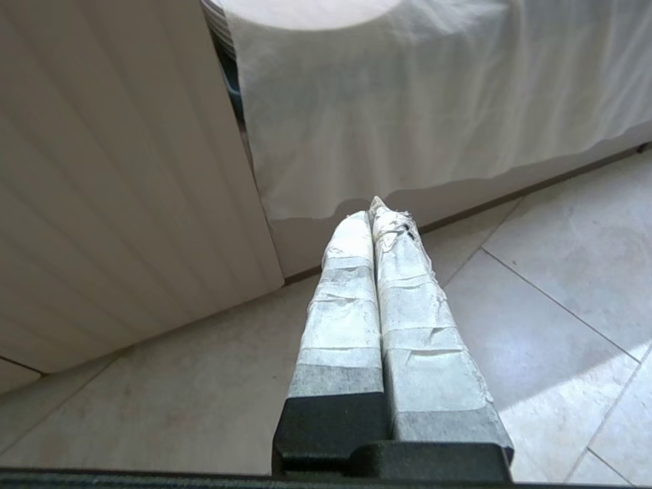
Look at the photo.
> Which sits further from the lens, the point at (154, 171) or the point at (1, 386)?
The point at (1, 386).
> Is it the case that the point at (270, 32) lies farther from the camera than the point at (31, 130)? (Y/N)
Y.
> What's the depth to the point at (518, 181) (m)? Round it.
0.85 meters.
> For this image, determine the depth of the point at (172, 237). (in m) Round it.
0.56 meters.
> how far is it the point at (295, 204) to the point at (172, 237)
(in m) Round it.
0.17 meters.
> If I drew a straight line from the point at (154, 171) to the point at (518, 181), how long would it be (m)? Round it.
0.68 meters.
